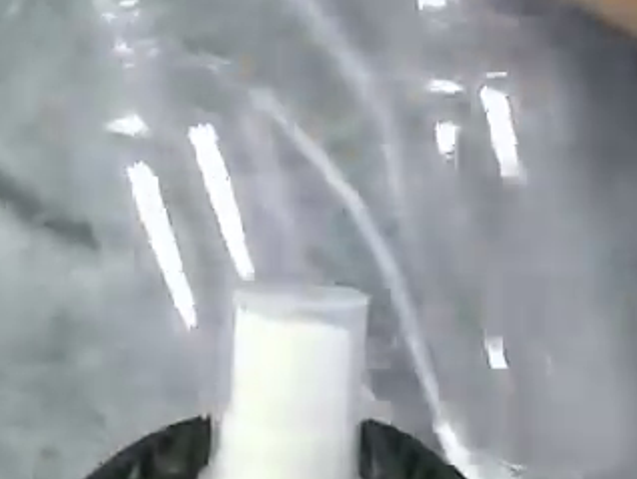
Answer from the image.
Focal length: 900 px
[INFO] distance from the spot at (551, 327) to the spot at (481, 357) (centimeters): 2
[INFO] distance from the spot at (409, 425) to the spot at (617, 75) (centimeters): 10
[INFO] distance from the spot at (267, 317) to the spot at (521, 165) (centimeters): 11
